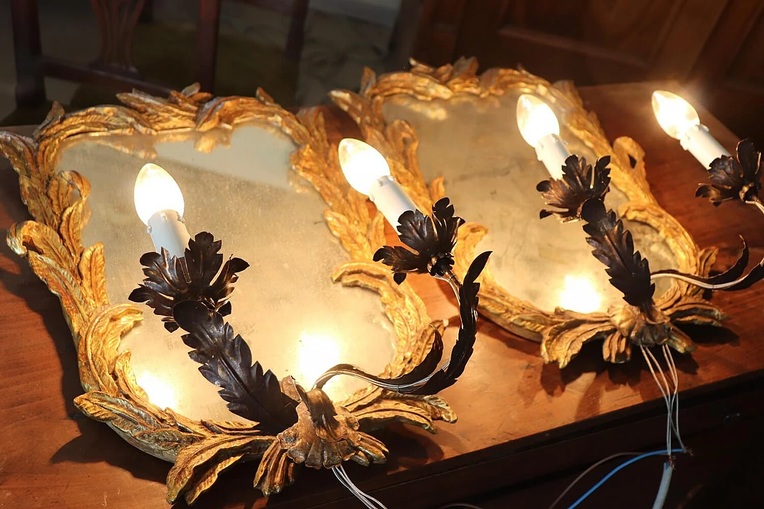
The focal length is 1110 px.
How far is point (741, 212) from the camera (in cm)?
109.6
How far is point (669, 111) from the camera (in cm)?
103.9
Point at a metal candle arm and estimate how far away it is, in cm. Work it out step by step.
Position in the image: (439, 267)
Endpoints: (413, 392), (444, 198)
Size in pixels = √((444 - 413)² + (392 - 198)²) = 196 px
True size ≈ 14.0 cm
Distance from the camera = focal length · true size / size in pixels = 1110 · 14.0 / 196 = 79.3 cm
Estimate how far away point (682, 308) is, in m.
0.95
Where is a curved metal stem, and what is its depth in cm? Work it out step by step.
Position in the image: (390, 385)
Endpoints: (315, 388), (460, 302)
Size in pixels = √((460 - 315)² + (388 - 302)²) = 169 px
True size ≈ 12.0 cm
Distance from the camera = focal length · true size / size in pixels = 1110 · 12.0 / 169 = 78.8 cm
